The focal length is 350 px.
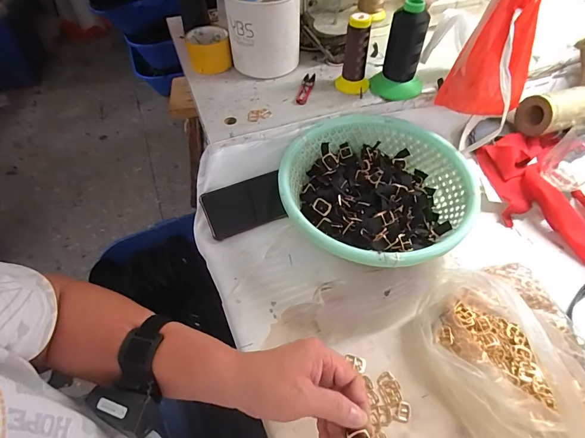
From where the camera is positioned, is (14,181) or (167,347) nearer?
(167,347)

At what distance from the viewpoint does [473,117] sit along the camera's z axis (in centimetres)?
65.5

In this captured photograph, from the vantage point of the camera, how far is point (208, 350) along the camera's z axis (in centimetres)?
32.8

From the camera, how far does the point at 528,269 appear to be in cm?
49.9

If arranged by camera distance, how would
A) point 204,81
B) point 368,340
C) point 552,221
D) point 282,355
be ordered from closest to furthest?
point 282,355 → point 368,340 → point 552,221 → point 204,81

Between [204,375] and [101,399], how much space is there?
0.10m

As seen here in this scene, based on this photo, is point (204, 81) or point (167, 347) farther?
point (204, 81)

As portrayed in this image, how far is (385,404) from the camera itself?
1.304 ft

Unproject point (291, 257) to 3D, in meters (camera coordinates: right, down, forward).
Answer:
(-0.002, 0.058, 0.530)

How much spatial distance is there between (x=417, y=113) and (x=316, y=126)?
199 millimetres

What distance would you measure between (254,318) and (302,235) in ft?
0.49

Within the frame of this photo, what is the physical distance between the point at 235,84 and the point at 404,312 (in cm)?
50.4

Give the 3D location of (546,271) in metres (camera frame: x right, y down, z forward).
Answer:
(0.360, 0.074, 0.500)

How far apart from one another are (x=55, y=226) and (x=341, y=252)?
1688mm

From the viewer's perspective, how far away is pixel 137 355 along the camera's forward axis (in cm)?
32.5

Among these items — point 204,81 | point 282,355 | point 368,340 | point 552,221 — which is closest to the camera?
point 282,355

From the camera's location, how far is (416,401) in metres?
0.40

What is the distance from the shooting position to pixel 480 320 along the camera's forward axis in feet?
1.44

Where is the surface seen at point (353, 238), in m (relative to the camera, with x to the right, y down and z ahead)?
(0.081, 0.026, 0.466)

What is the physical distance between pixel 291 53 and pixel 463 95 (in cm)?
31.0

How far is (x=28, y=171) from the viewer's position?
1783 mm

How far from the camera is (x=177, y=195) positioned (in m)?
1.73

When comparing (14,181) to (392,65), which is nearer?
(392,65)
